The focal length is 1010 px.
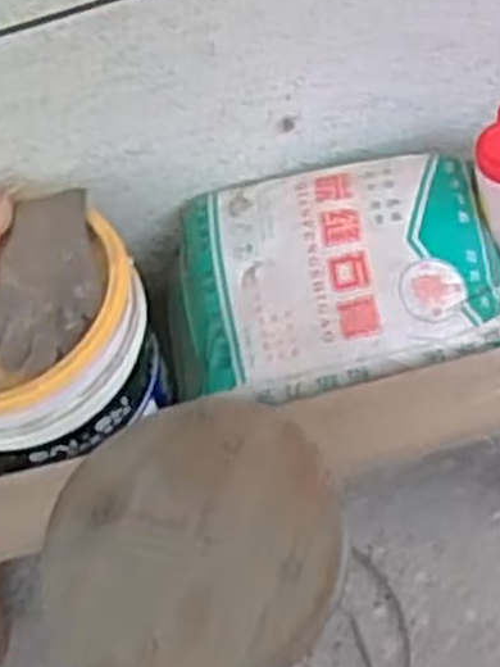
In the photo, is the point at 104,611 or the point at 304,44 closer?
the point at 104,611

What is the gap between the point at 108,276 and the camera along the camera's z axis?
1.19m

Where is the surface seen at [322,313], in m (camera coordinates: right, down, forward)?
(0.092, -0.026, 1.288)

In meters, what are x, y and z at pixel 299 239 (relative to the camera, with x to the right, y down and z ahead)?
(0.065, -0.123, 1.321)

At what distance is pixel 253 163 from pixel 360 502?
0.48 meters

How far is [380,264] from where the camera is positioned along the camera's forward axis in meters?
1.27

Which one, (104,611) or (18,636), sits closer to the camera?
(104,611)

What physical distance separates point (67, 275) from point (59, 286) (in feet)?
0.06

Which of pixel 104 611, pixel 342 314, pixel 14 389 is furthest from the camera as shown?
pixel 342 314

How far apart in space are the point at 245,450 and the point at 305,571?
132 mm

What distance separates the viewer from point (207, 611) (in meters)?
0.91

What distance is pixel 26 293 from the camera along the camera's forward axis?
46.29 inches

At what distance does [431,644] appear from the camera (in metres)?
1.29

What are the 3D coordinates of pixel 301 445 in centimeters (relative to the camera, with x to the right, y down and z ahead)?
(5.0, 10.3, 96.5)

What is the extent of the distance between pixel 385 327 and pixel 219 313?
0.22 m

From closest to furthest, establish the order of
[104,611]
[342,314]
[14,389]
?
[104,611] → [14,389] → [342,314]

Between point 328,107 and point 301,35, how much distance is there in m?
0.14

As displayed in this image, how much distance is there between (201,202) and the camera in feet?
4.53

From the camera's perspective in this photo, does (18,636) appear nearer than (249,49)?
No

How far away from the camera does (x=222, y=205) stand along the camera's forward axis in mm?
1354

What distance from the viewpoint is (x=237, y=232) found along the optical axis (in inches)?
52.54

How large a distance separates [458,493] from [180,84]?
2.121 ft

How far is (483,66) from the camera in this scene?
134.4cm
